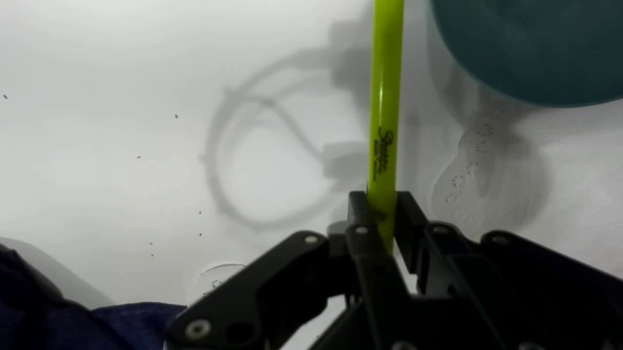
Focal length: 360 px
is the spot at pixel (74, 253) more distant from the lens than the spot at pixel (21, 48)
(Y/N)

Y.

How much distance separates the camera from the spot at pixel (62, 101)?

Approximately 29.4 cm.

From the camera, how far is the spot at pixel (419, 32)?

About 25.3 cm.

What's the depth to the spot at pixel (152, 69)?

The depth is 27.8 cm.

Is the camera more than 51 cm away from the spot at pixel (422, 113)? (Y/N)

N.

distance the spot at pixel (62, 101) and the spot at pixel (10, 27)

It's about 6.0 cm.

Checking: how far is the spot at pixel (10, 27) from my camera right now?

26.9 cm or so.

